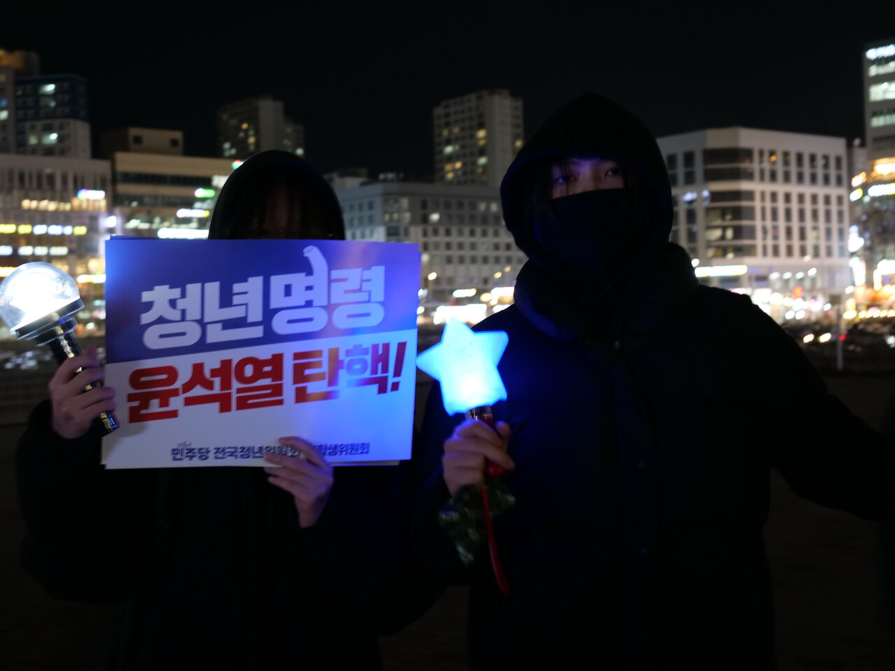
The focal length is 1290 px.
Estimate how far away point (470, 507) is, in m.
1.472
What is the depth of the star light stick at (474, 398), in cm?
150.0
